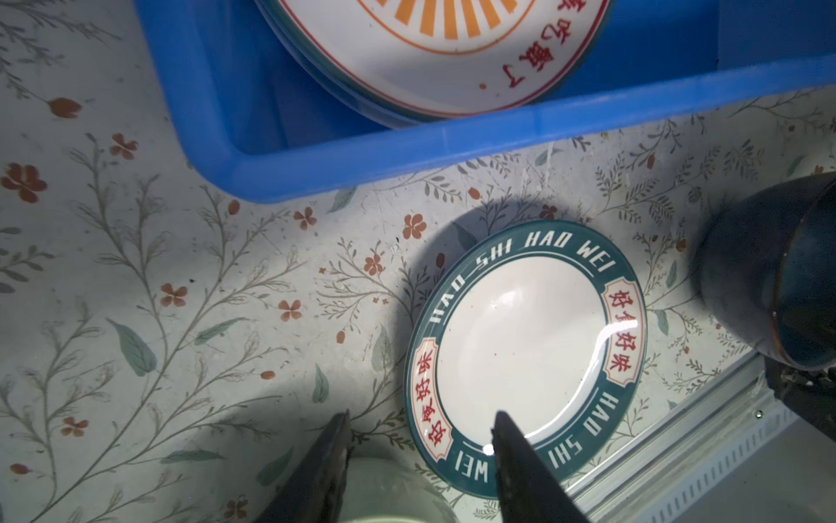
1. Quick one: fingertip distance to the pale green bowl at (397, 494) (inches)? Digits only.
3.8
